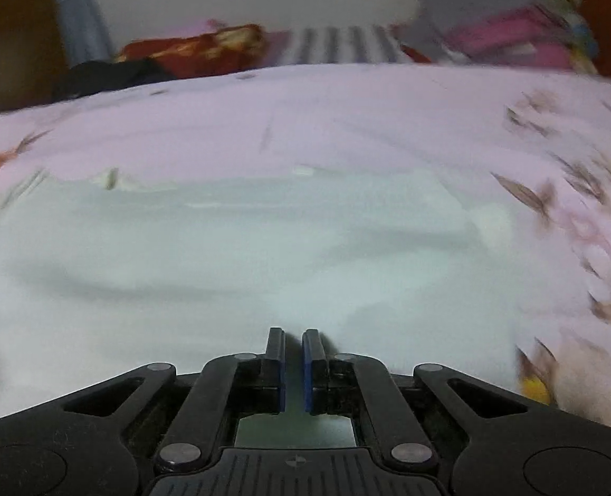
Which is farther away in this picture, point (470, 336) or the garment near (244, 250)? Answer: the garment near (244, 250)
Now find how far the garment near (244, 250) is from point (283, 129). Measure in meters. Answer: About 0.136 meters, straight-line.
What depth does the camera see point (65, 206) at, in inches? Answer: Roughly 10.2 inches from the viewpoint.
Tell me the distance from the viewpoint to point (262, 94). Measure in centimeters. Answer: Close to 36.0 centimeters.
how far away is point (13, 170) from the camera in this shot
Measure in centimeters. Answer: That's 32.2 centimeters.
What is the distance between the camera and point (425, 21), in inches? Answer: That's 49.9 inches.
